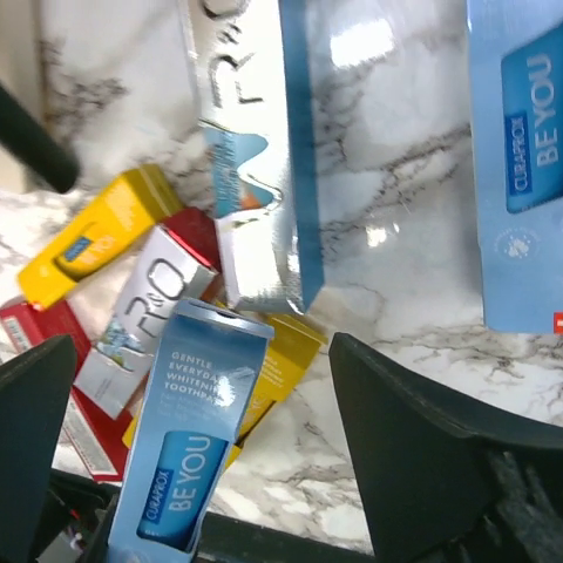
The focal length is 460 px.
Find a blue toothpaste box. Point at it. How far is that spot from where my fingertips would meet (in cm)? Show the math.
Where the fingertips would meet: pixel (200, 345), depth ≈ 14.9 cm
Blue toothpaste box: pixel (211, 348), depth ≈ 16.2 cm
Forward = object depth - fingertip depth = 16.2 - 14.9 = 1.3 cm
Right of the fingertips ≈ 0.4 cm
Down from the fingertips ≈ 0.3 cm
Straight-line distance = sqrt(forward^2 + right^2 + down^2) = sqrt(1.3^2 + 0.4^2 + 0.3^2) = 1.4 cm
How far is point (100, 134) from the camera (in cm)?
31.0
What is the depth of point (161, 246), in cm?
27.1
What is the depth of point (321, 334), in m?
0.288
